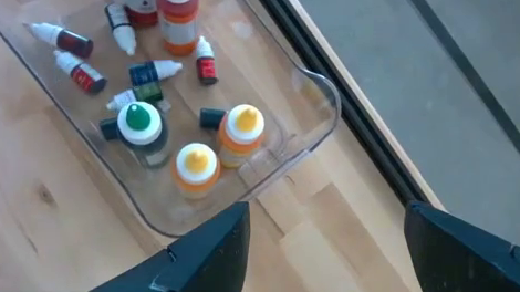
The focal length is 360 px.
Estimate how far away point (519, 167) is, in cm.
159.9
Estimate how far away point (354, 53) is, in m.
1.451
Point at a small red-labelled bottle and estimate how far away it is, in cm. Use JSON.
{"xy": [90, 80], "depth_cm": 32.5}
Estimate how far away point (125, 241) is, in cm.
31.4
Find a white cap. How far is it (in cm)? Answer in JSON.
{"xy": [196, 159], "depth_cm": 24.1}
